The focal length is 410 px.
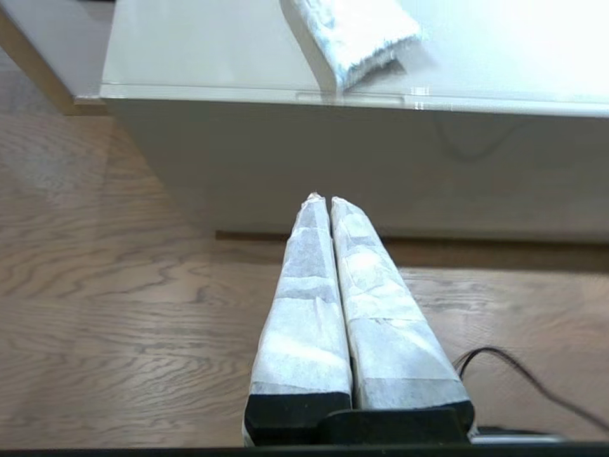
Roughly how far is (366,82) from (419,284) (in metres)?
0.65

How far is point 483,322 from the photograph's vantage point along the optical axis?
995 mm

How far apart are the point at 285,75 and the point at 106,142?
32.36 inches

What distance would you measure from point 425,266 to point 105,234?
0.80 m

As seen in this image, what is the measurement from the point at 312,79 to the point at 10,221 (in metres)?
0.95

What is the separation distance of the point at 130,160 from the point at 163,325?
45.4 centimetres

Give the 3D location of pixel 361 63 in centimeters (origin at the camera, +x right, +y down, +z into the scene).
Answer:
(5.9, -17.1, 43.1)

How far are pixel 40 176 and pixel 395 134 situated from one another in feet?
3.21

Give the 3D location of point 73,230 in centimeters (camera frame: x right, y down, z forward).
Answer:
(-58.5, 0.4, 102.3)

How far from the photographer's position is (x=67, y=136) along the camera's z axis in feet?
3.64

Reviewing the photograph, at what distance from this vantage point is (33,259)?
0.99 m

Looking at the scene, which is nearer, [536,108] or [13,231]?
[536,108]

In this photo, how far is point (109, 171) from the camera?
108.0 cm

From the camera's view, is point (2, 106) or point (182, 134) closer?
point (182, 134)

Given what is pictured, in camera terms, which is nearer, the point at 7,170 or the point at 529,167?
the point at 529,167

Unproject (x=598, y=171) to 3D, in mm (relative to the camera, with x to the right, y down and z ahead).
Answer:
(433, -85, 619)

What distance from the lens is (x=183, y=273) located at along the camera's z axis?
39.42 inches

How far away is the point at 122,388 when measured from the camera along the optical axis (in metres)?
0.91

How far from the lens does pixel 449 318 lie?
39.16 inches

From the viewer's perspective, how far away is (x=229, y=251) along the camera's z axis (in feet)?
3.36

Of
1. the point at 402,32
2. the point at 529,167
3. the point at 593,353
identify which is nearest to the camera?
the point at 402,32

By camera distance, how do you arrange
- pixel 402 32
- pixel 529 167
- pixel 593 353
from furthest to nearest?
pixel 593 353 → pixel 529 167 → pixel 402 32

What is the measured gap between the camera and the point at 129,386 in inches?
36.03
